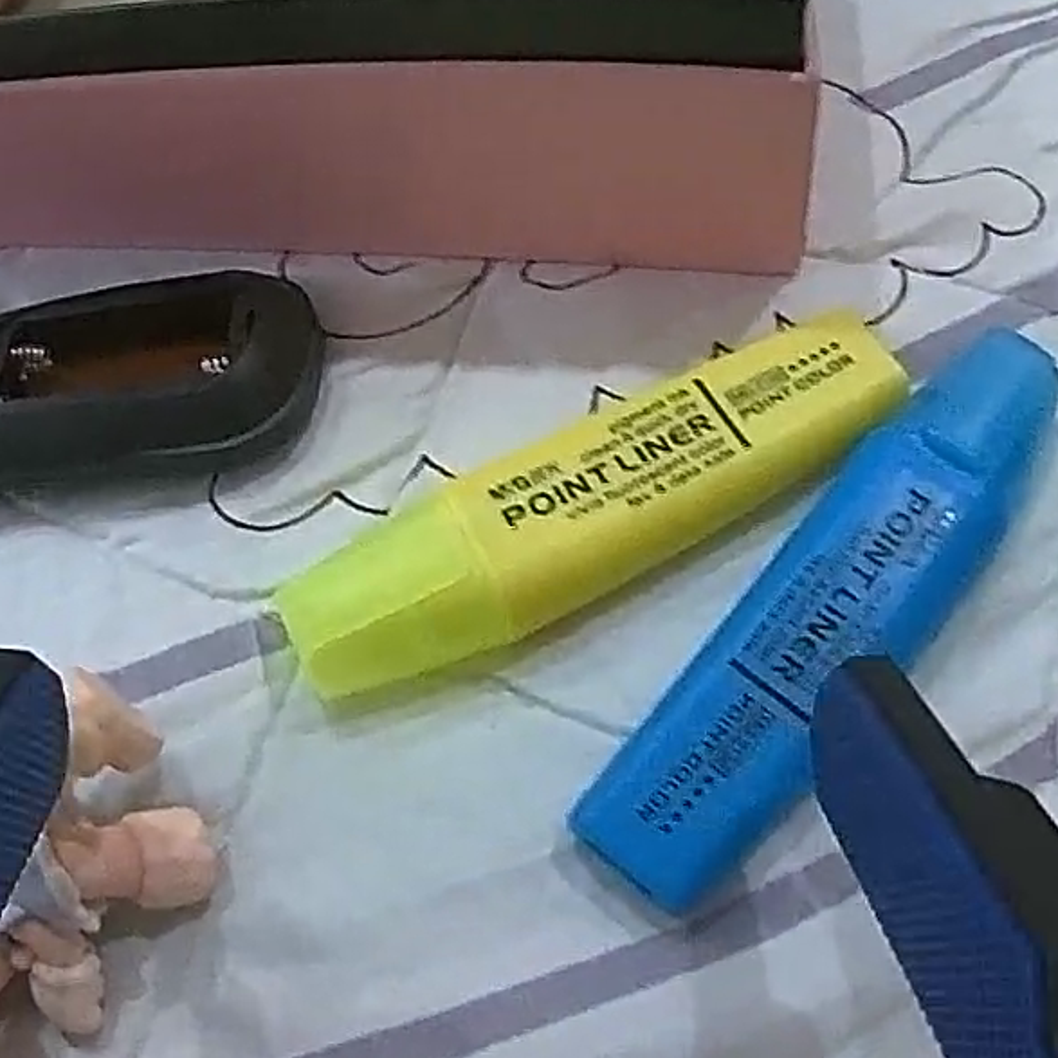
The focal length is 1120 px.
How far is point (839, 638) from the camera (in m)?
0.140
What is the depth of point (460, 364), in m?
0.193
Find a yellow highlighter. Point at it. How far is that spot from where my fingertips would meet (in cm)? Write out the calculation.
Where the fingertips would meet: pixel (442, 686), depth ~ 12.9 cm
Yellow highlighter: pixel (527, 539), depth ~ 15.6 cm
Ahead = object depth - fingertip depth = 15.6 - 12.9 = 2.7 cm
Right of the fingertips ~ 1.2 cm
Down from the fingertips ~ -1.4 cm
Total distance = sqrt(ahead**2 + right**2 + down**2) = sqrt(2.7**2 + 1.2**2 + (-1.4)**2) = 3.3 cm
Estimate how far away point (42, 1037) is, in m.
0.134
